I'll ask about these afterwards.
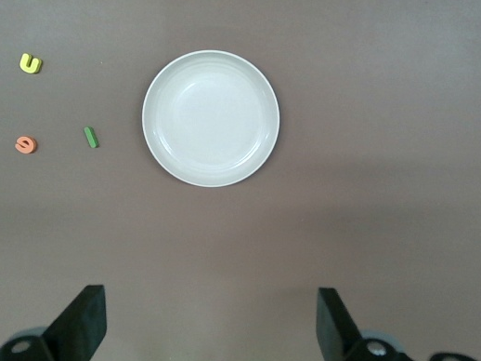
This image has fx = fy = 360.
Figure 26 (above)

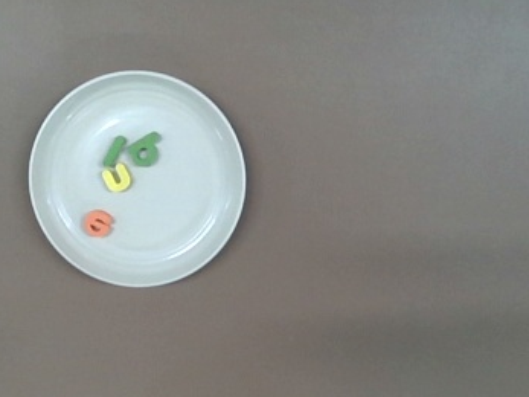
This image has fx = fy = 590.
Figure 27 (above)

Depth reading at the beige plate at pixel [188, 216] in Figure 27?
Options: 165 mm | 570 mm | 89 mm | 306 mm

570 mm

